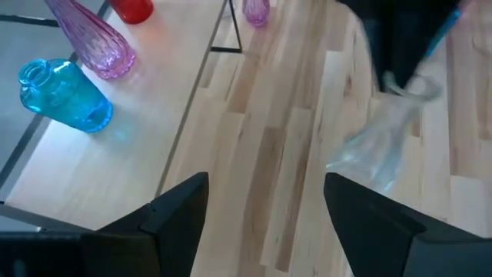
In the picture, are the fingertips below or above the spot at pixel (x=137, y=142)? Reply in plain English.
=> In the picture, the fingertips are below the spot at pixel (x=137, y=142).
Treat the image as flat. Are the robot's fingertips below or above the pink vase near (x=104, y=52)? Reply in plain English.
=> In the image, the robot's fingertips are below the pink vase near (x=104, y=52).
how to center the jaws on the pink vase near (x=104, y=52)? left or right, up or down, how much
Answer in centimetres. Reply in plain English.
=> 20.9 cm to the left and 5.3 cm up, then it's aligned.
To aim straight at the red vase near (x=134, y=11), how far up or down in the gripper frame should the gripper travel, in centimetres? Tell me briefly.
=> A correction of 11.5 cm up.
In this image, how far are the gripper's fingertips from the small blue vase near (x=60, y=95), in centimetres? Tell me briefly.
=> About 28.4 cm straight-line.
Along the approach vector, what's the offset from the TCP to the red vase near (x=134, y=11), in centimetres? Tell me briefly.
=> It's 34.2 cm.
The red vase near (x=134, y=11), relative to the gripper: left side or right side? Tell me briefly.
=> The answer is left.
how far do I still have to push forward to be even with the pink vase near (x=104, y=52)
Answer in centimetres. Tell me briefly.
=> Around 26.6 cm to go.
